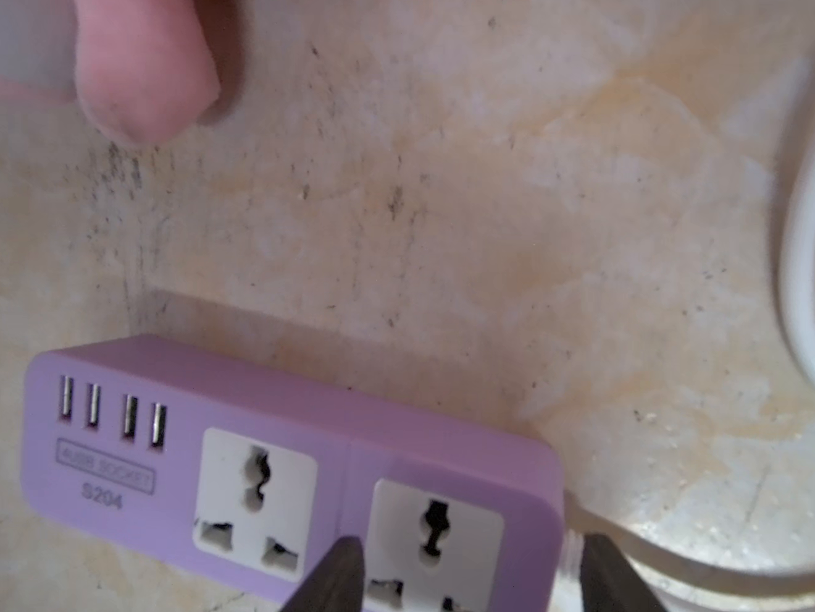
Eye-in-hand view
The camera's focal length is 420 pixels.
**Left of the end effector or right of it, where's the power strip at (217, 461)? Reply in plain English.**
To reach the power strip, the hand has to go left.

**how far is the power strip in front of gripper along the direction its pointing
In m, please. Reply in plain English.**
The axial distance from the jaws to the power strip is 0.021 m.

